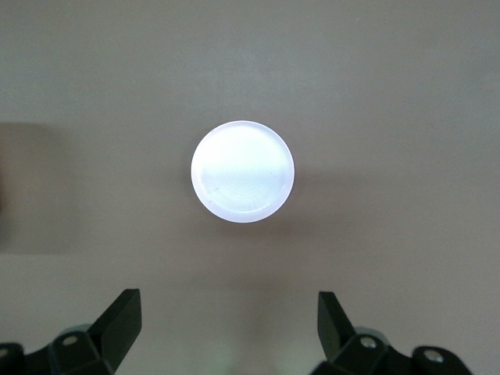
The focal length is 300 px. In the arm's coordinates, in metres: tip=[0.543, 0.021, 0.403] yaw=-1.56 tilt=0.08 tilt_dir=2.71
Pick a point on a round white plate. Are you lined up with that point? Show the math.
Round white plate: pixel (242, 172)
Where the gripper would land: (251, 180)
Error right in the image ≈ -0.016 m
Error up in the image ≈ 0.016 m
Image right, in the arm's axes = (cos(yaw), sin(yaw)) = (cos(-1.56), sin(-1.56)) = (0.011, -1.000)
Image up, in the arm's axes = (-sin(yaw), cos(yaw)) = (1.000, 0.011)
Move = error right × image right + error up × image up = -0.016 × (0.011, -1.000) + 0.016 × (1.000, 0.011) = (0.016, 0.016) m
New position = tip + move = (0.543, 0.021) + (0.016, 0.016) = (0.559, 0.037) m
Length of the move = √(0.016² + 0.016²) = 0.023 m
Lined up (within 0.02 m)? 0.023 ≥ 0.02, so no
